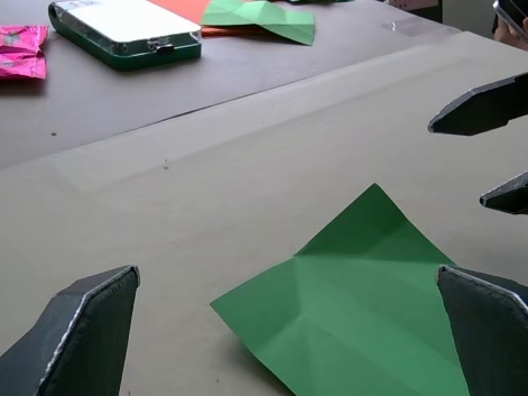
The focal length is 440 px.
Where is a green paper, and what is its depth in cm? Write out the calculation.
Position in the image: (225, 9)
Edge pixels: (207, 7), (314, 28)
Size in pixels = √((314 − 207)² + (28 − 7)²) = 109 px
Actual size ≈ 14.0 cm
Distance = focal length × actual size ÷ size in pixels = 440 × 14.0 ÷ 109 = 56.5 cm
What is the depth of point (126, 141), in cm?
34.1
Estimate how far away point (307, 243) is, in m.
0.27
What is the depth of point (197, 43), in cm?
46.3
